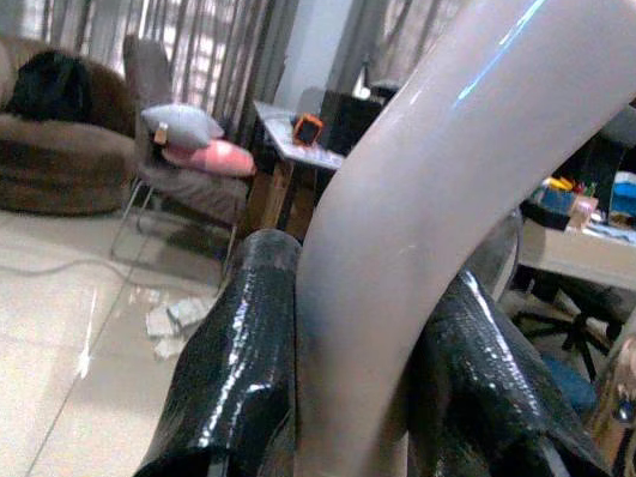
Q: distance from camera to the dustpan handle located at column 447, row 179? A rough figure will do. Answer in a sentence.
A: The camera sees the dustpan handle located at column 447, row 179 at a depth of 6 centimetres.
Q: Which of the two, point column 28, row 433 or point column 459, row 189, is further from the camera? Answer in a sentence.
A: Of the pair point column 28, row 433 and point column 459, row 189, the one farther out is point column 28, row 433.
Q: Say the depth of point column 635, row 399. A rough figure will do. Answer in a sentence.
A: The camera is separated from point column 635, row 399 by 133 centimetres.
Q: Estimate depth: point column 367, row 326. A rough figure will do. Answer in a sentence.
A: The z-distance from the camera to point column 367, row 326 is 7 centimetres.
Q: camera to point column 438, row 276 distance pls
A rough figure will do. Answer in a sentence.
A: Measured from the camera, point column 438, row 276 is 6 centimetres away.
